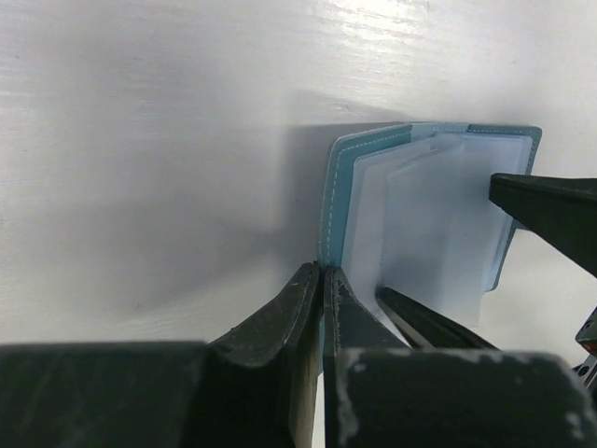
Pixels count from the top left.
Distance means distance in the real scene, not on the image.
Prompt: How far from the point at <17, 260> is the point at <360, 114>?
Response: Around 13 cm, point to point.

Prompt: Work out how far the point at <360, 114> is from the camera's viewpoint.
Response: It's roughly 16 cm from the lens.

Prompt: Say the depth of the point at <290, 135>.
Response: Close to 15 cm.

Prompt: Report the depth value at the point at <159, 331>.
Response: Approximately 16 cm.

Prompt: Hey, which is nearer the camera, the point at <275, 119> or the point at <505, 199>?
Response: The nearer one is the point at <275, 119>.

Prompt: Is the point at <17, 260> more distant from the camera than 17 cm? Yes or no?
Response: no

